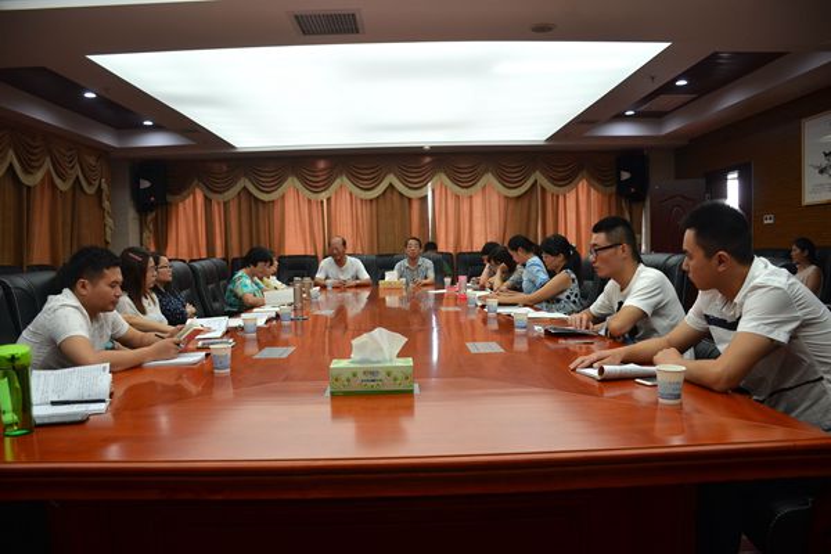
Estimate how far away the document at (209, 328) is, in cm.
292.7
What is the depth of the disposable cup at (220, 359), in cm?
200.0
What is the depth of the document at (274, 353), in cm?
237.6
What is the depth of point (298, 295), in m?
4.289
